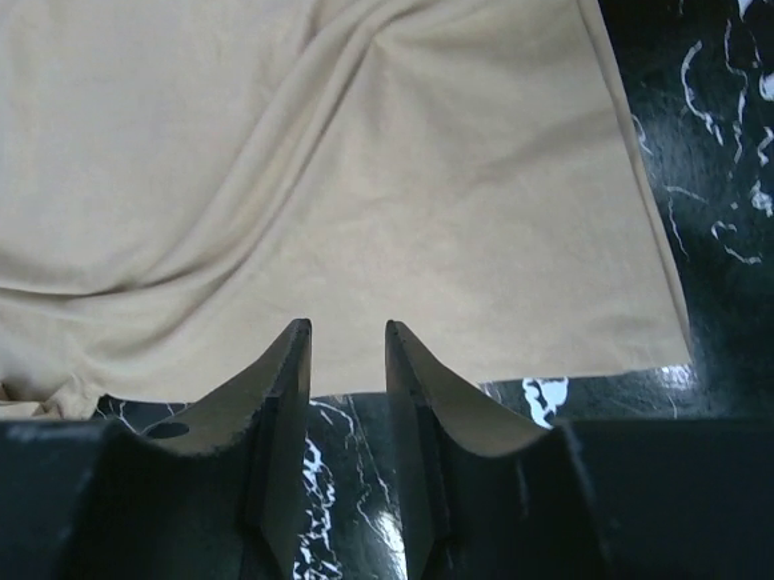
> Which way to the tan cloth at (195, 146) from the tool tip, left or right?
left
> How far must you still advance to be level with the tan cloth at (195, 146) in inches?
6.9
